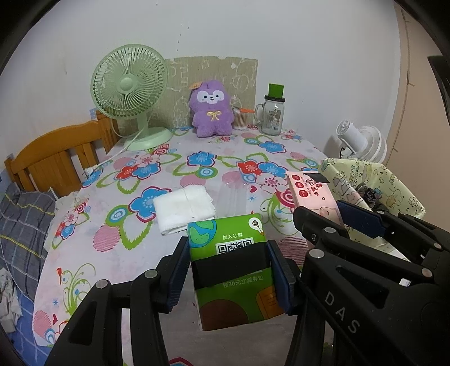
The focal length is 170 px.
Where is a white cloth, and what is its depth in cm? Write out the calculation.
Position in the image: (189, 203)
Edge pixels: (157, 218), (211, 198)
Apparent span = sqrt((211 - 157)^2 + (218 - 198)^2) = 58 px
Actual span: about 9.1 cm
Distance from the camera = focal length * actual span / apparent span = 170 * 9.1 / 58 = 26.7 cm
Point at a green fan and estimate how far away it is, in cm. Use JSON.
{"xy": [128, 82], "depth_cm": 30.6}
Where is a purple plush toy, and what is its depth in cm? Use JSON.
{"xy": [210, 100], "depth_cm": 50.4}
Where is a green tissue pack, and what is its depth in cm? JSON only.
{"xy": [246, 299], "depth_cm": 8.6}
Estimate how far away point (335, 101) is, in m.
0.653
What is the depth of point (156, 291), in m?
0.065
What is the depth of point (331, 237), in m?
0.076
